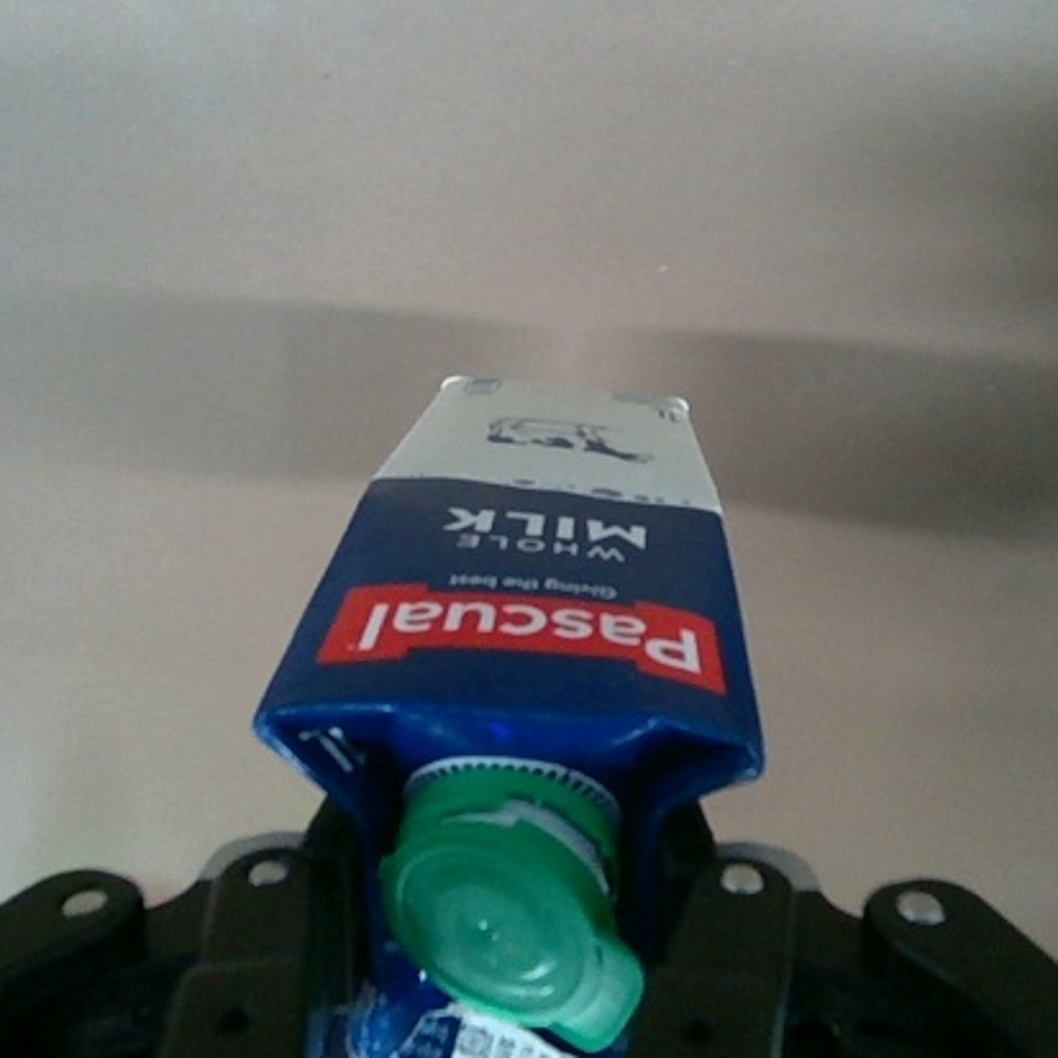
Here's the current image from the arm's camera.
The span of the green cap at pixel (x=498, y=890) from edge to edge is three centimetres.
